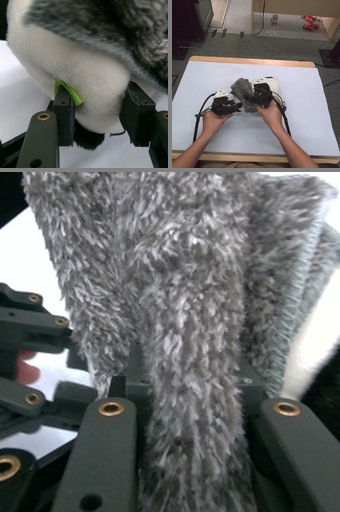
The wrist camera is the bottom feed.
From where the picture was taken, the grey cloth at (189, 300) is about 7 cm away.
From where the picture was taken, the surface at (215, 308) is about 7 cm away.
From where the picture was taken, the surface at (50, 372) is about 26 cm away.
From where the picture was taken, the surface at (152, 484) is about 7 cm away.
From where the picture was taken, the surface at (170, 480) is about 7 cm away.
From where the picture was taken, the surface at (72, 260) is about 10 cm away.
